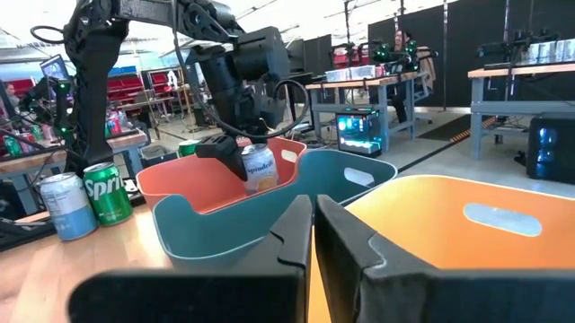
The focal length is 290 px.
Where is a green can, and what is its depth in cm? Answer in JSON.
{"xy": [102, 179], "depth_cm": 57.1}
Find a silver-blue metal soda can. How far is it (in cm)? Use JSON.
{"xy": [63, 192], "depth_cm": 54.1}
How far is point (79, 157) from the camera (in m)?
0.58
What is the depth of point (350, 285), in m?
0.07
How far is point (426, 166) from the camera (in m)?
2.90
